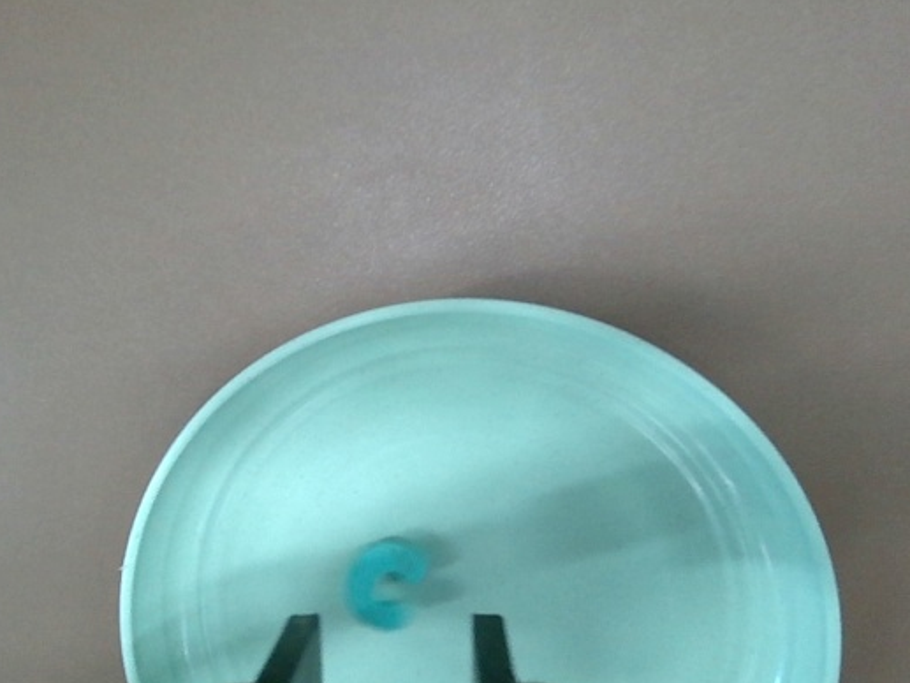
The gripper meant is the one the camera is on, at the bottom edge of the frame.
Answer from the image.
**Need to align with the green plate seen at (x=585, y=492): what's my horizontal and vertical correction (cm)? Round it. Leave out the unit. Use signs: + is right and down.**
[5, -3]

**How far must the end effector move forward until its tips are level with the green plate (cm)? Round it. Leave out the unit.**
3

